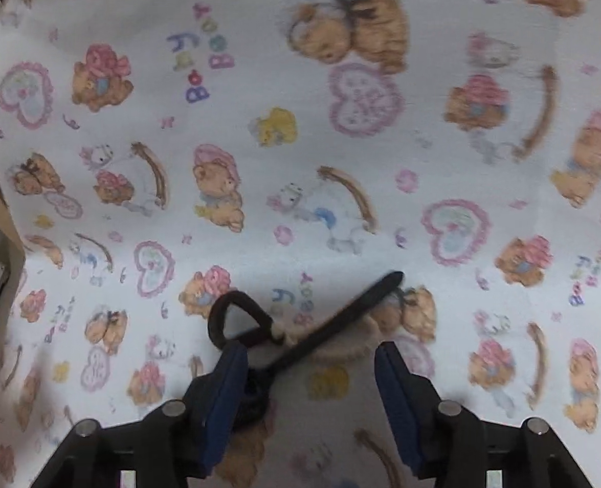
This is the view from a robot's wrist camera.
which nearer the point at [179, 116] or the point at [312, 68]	the point at [312, 68]
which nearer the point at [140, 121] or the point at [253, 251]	the point at [140, 121]
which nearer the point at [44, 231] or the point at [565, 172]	the point at [565, 172]
